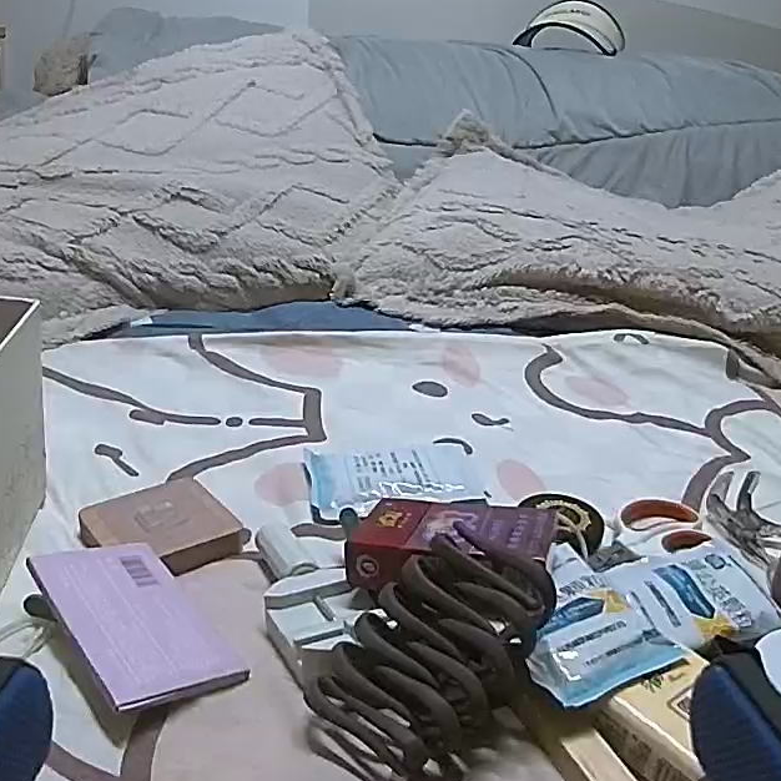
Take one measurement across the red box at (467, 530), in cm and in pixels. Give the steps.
Actual size: about 9.8 cm
Edge pixels: (345, 550), (555, 516)
Size in the image = sqrt((555 - 345)^2 + (550 - 516)^2) = 213 px
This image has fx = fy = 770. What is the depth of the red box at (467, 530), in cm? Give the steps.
Distance = focal length * actual size / size in the image = 770 * 9.8 / 213 = 35.4 cm
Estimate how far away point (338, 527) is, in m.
0.416
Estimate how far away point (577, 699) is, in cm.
27.3
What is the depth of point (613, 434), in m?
0.507
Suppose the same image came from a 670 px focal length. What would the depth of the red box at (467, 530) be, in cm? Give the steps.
Distance = focal length * actual size / size in the image = 670 * 9.8 / 213 = 30.8 cm
